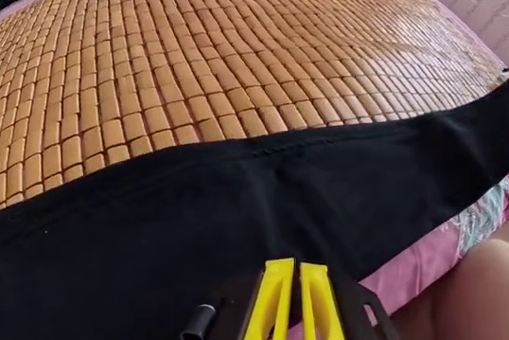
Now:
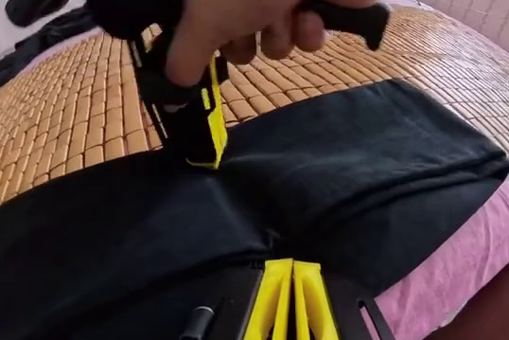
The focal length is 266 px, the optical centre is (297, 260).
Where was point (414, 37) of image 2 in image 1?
[380, 21]
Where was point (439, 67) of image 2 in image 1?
[392, 64]
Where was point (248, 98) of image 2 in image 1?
[145, 113]
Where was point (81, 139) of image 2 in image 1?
out of view
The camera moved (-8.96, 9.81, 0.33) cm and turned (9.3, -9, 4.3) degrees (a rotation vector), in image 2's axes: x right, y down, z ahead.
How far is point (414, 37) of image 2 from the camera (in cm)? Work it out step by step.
Same point in image 1: (380, 21)
Lens distortion: too large to triangulate
Depth by eye ≈ 58.3 cm
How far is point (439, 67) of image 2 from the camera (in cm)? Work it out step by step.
Same point in image 1: (392, 64)
Lens distortion: too large to triangulate
Depth by eye ≈ 47.6 cm
